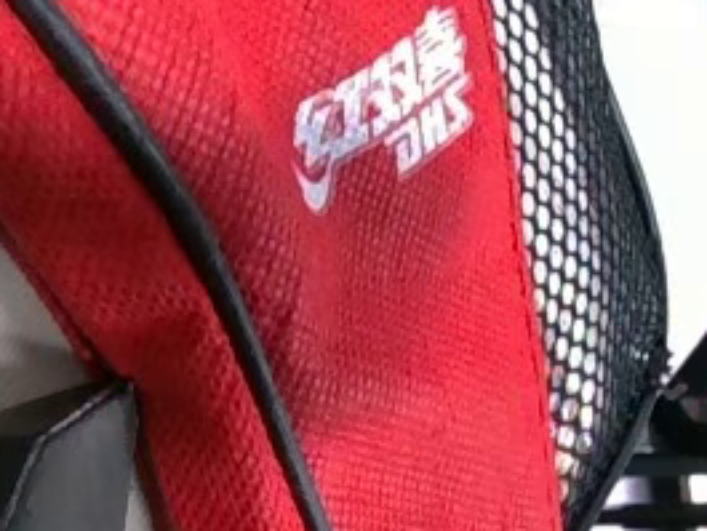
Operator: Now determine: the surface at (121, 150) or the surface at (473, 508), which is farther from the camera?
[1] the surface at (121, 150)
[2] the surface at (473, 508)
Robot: [2]
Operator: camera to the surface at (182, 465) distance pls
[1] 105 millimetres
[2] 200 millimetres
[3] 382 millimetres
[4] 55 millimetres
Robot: [1]
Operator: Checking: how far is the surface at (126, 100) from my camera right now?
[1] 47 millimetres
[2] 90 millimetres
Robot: [2]
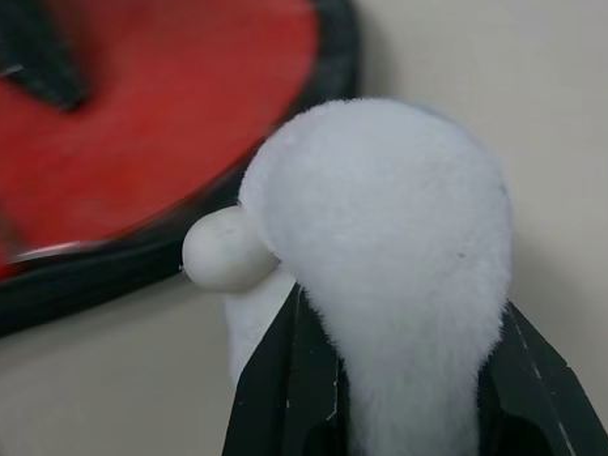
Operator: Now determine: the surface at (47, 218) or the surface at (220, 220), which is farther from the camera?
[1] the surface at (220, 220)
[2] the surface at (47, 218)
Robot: [2]
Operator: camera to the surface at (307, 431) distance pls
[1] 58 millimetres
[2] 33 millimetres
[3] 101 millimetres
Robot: [1]
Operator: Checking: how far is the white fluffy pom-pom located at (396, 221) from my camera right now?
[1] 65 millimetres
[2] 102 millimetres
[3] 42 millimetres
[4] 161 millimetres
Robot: [1]
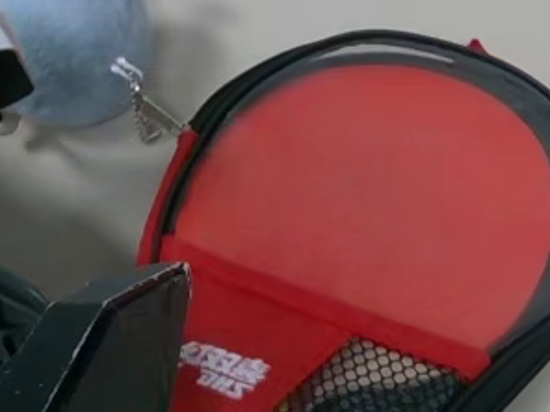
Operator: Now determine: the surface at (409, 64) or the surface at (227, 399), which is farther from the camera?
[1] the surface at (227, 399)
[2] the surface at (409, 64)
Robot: [2]
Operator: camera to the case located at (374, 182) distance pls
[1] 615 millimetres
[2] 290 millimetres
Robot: [2]
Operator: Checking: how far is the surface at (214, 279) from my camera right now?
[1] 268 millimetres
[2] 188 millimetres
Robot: [1]
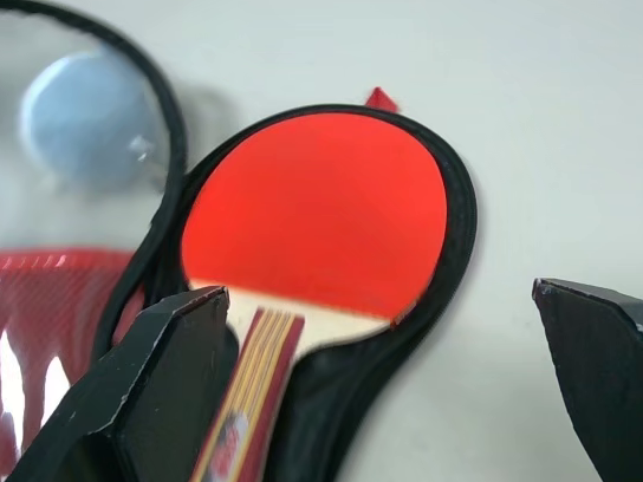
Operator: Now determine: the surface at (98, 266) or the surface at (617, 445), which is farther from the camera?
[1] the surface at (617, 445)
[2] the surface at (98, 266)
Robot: [2]
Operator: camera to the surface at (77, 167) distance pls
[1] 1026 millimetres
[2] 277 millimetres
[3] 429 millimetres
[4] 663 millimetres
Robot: [2]
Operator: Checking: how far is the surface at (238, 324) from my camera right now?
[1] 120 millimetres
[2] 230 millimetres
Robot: [2]
